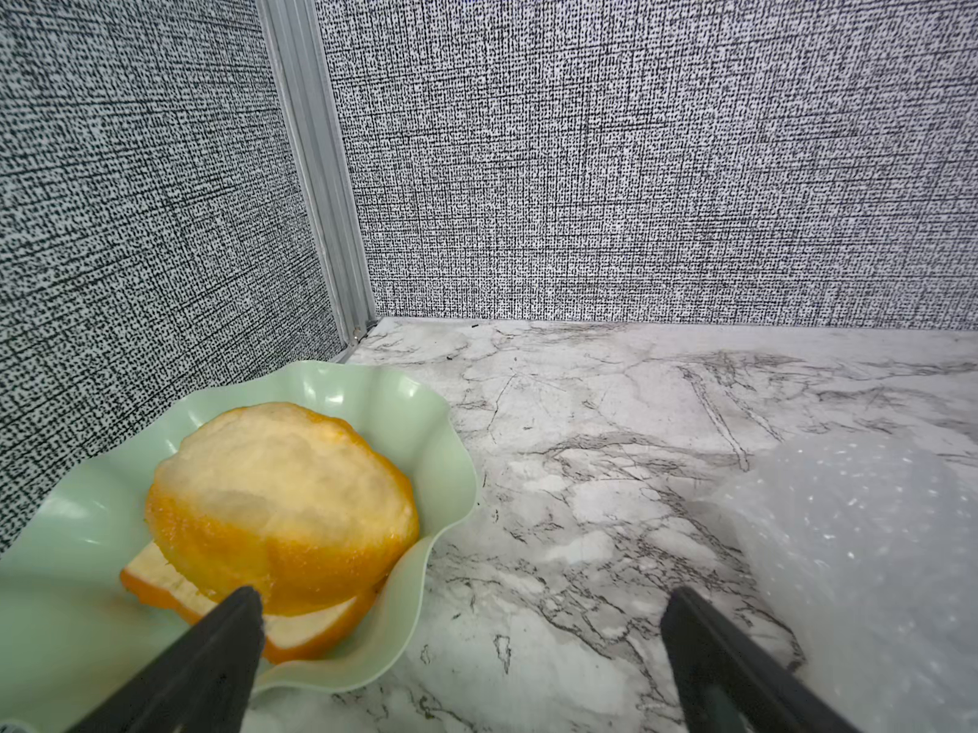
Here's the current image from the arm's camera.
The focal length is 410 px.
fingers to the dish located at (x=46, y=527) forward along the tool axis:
8.8 centimetres
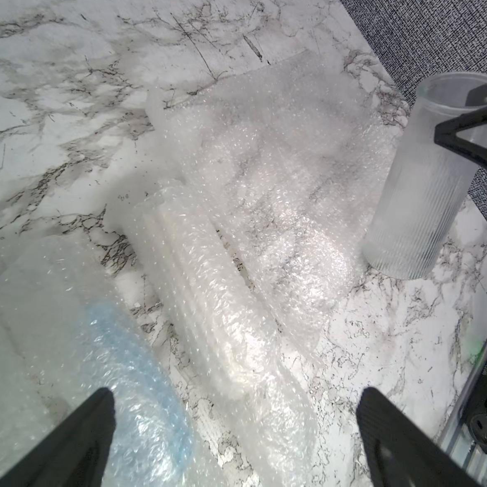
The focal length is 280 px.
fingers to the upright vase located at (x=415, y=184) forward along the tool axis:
18.6 centimetres
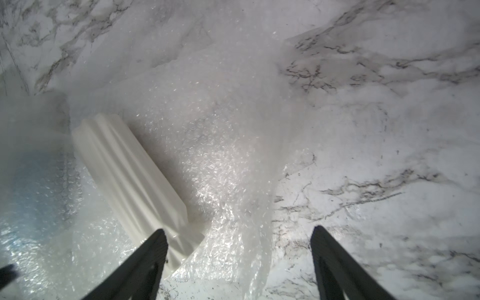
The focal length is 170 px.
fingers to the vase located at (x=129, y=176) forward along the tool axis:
9.3 centimetres
